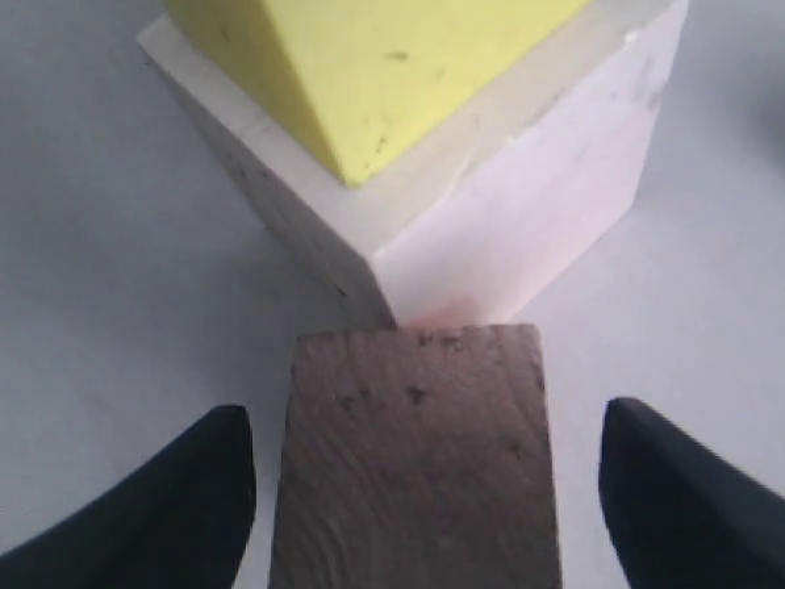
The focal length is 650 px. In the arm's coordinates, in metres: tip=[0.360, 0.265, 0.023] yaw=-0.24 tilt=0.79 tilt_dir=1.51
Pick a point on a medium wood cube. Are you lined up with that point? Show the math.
Medium wood cube: pixel (417, 467)
Going straight down, the gripper lands at: (427, 452)
Offset right in the picture ≈ -0.001 m
Offset up in the picture ≈ -0.002 m
Picture right, in the arm's axes = (cos(yaw), sin(yaw)) = (cos(-0.24), sin(-0.24)) = (0.971, -0.238)
Picture up, in the arm's axes = (-sin(yaw), cos(yaw)) = (0.238, 0.971)
Move = offset right * picture right + offset up * picture up = -0.001 * (0.971, -0.238) + (-0.002) * (0.238, 0.971) = (-0.001, -0.002) m
Target = tip + move = (0.360, 0.265) + (-0.001, -0.002) = (0.359, 0.263) m
Length of the move = sqrt((-0.001)^2 + (-0.002)^2) = 0.002 m
Lined up (within 0.02 m)? 0.002 < 0.02, so yes
